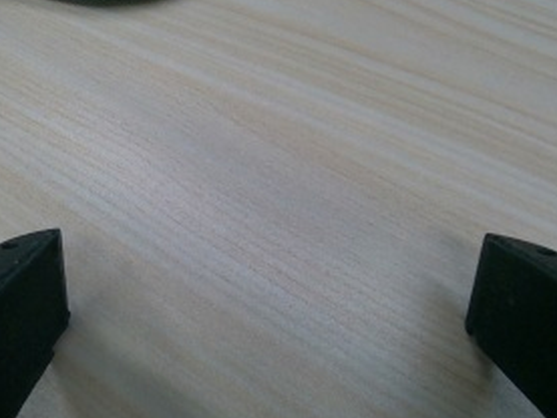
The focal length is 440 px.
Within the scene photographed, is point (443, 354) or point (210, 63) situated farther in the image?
point (210, 63)

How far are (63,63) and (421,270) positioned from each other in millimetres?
118

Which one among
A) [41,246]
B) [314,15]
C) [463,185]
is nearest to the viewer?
[41,246]

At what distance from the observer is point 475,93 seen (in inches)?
5.45

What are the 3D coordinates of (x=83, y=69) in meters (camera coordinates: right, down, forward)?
(-0.060, -0.043, 0.128)

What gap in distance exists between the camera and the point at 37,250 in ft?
0.23

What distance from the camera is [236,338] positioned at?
3.77 inches

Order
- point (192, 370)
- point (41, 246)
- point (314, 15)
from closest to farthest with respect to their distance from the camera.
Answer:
1. point (41, 246)
2. point (192, 370)
3. point (314, 15)

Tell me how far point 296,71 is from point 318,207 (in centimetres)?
4.7

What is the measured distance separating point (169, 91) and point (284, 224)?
0.05 metres

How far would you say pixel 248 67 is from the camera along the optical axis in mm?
135

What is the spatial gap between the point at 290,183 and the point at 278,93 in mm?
31

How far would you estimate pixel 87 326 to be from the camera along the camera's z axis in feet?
0.30

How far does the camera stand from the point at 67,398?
0.09m

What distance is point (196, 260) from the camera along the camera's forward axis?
103 mm

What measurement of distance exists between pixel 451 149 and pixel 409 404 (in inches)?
2.73

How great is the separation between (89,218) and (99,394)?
0.04 m

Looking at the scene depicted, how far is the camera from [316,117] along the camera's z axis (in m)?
0.13

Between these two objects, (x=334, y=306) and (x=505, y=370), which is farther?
(x=334, y=306)

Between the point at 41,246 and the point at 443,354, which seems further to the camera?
the point at 443,354

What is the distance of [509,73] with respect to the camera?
0.14 metres

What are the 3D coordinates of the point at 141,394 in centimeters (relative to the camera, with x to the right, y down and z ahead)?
(-2.9, 3.9, 8.8)

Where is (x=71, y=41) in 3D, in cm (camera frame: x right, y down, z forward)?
(-6.6, -5.4, 13.3)
